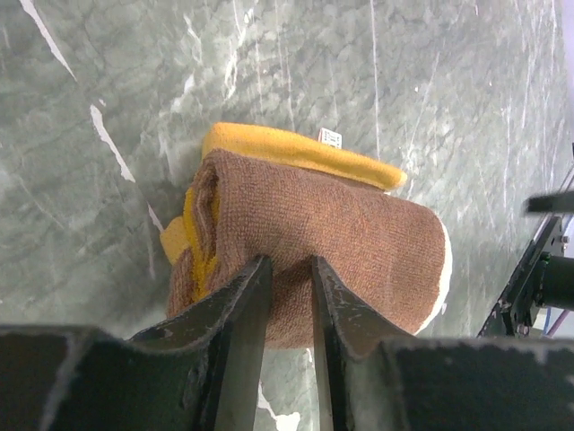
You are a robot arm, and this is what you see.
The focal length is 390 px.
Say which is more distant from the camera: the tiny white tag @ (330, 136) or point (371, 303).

tiny white tag @ (330, 136)

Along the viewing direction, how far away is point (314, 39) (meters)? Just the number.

0.211

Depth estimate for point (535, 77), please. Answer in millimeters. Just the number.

441

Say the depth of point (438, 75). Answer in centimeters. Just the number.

29.7

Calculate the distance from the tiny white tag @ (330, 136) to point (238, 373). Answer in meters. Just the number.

0.158

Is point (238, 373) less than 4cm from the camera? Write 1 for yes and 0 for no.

0

